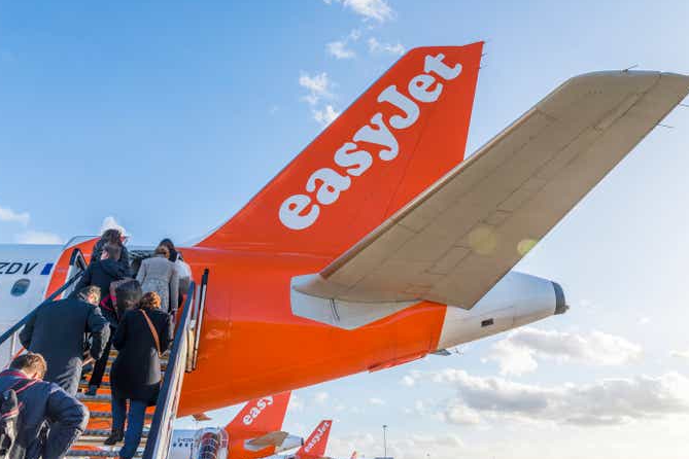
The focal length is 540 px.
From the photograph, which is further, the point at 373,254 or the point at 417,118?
the point at 417,118

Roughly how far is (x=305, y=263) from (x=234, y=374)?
156 cm

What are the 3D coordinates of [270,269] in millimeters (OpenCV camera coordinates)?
(-894, 477, 6521)

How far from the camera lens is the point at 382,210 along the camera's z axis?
725 centimetres

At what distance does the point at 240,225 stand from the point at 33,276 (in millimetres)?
2596

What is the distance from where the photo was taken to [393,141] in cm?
736

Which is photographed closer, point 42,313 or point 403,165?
point 42,313

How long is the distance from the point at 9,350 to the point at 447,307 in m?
4.84

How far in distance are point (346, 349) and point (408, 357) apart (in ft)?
2.75

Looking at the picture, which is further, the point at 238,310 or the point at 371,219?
the point at 371,219

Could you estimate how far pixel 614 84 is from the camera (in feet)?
12.3

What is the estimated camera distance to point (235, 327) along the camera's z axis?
597 centimetres

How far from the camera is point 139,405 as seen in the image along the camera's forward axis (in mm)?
4366

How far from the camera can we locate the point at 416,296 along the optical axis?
6005 millimetres

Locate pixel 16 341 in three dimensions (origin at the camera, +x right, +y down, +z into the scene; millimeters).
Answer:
(-3659, 1248, 6030)

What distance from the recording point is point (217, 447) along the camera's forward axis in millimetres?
22545

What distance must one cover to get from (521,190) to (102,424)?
20.3 feet

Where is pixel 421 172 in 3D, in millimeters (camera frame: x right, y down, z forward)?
(1045, -774, 7314)

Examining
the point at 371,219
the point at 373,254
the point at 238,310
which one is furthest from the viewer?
the point at 371,219

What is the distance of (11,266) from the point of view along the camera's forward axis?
6.74 meters

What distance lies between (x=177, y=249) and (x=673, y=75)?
5716mm

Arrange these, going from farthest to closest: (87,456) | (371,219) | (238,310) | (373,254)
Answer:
(371,219) > (238,310) > (373,254) > (87,456)

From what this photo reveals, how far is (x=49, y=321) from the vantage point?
4.20 meters
